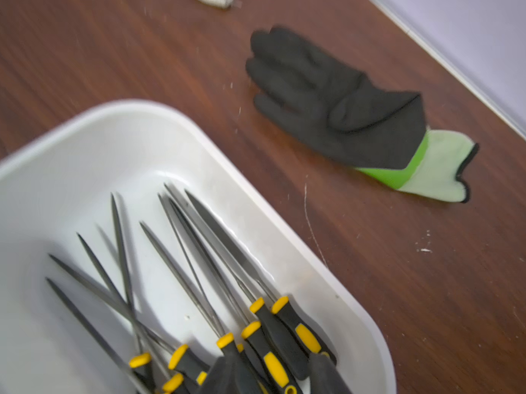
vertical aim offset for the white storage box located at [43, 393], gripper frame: down: 5.7 cm
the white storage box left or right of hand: left
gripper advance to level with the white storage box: 2.7 cm
